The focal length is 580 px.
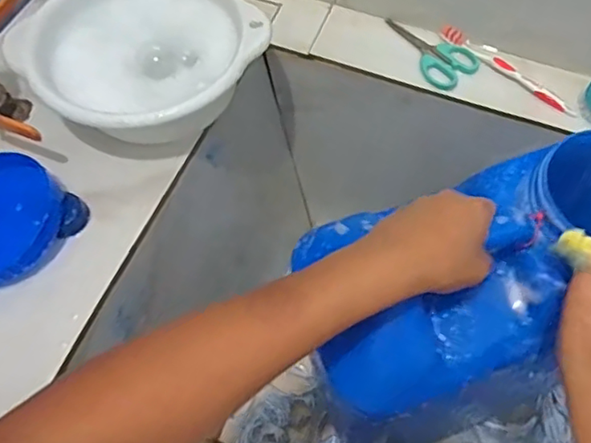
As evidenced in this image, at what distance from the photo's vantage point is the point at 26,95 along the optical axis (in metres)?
0.646

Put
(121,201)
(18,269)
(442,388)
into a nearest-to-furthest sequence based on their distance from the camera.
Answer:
(442,388)
(18,269)
(121,201)

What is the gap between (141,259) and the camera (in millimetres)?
583

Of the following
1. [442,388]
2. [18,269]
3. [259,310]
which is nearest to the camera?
[259,310]

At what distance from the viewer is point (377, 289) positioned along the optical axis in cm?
35.0

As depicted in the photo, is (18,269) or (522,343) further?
(18,269)

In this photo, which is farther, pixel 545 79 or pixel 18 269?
pixel 545 79

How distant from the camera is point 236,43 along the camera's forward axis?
0.579 metres

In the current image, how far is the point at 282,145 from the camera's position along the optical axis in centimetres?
79.9

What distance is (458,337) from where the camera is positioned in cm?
44.6

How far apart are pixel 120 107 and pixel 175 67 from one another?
7.1cm

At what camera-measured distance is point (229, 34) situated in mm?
589

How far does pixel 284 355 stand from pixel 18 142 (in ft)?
1.458

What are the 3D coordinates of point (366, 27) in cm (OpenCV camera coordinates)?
(8.5, -22.7, 66.6)

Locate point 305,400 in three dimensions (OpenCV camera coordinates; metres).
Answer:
(0.019, 0.256, 0.853)

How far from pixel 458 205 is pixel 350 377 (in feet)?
0.474

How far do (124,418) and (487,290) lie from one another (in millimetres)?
289

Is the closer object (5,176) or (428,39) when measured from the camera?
(5,176)

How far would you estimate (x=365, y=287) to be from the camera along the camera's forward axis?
1.136ft

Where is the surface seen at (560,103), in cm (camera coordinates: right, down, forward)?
(28.6, -12.7, 58.4)

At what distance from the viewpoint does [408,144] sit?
2.307 feet

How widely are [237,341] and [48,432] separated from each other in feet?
0.303

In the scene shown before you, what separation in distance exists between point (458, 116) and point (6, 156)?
17.60 inches
